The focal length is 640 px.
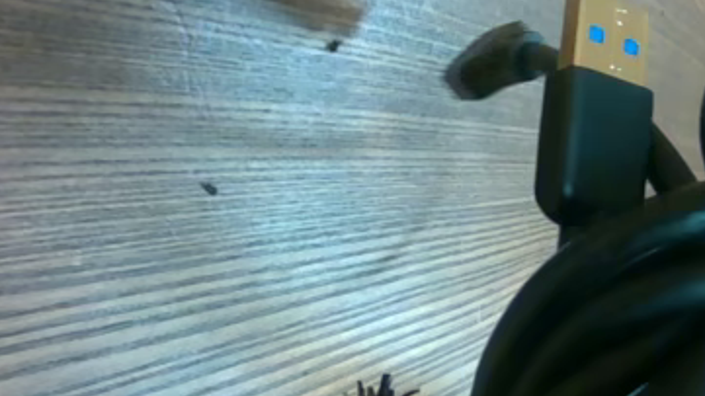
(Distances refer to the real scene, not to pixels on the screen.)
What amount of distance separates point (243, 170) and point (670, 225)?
0.12 meters

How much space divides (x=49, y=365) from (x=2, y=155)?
56mm

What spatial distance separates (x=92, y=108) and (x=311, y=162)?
64 millimetres

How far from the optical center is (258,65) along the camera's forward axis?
161mm

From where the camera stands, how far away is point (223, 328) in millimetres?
196

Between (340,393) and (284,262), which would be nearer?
(284,262)

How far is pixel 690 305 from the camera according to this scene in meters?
0.07

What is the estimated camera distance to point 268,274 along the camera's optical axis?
198 millimetres

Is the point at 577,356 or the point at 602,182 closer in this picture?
the point at 577,356

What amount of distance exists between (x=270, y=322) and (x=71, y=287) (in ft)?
0.23

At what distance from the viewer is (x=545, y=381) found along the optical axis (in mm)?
83

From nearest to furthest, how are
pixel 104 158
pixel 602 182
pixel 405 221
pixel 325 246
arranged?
pixel 602 182
pixel 104 158
pixel 325 246
pixel 405 221

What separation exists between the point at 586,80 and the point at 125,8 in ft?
0.30

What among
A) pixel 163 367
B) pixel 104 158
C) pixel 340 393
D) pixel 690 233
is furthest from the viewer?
pixel 340 393

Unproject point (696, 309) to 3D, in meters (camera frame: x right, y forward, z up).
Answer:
(0.043, 0.073, -0.014)

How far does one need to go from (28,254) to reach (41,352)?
0.03m

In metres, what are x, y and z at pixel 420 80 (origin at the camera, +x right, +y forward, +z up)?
(0.022, 0.205, 0.038)

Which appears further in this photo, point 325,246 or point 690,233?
point 325,246

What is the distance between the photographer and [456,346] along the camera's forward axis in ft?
1.05

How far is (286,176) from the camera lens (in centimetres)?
18.4

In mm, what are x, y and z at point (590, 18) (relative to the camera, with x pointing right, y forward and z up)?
(45, 114, 34)

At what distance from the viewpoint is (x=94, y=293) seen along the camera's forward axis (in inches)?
6.28

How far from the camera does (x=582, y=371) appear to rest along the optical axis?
3.13 inches
